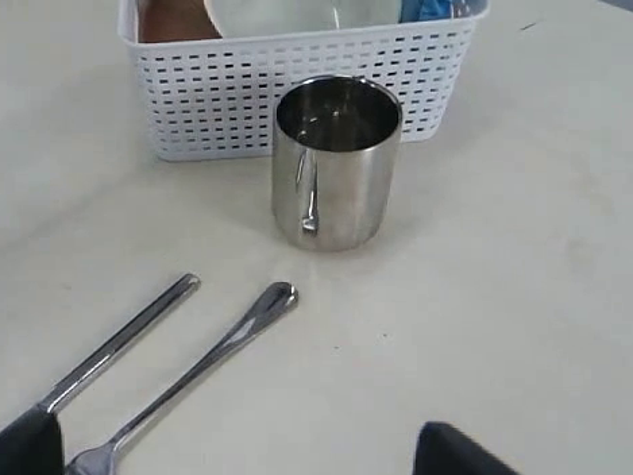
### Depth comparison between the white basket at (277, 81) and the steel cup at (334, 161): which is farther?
The white basket.

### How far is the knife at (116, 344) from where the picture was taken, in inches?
14 in.

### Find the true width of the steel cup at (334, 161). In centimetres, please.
7 cm.

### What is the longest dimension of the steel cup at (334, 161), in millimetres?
97 mm.

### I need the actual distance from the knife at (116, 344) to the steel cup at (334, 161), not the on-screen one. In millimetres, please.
150 mm.

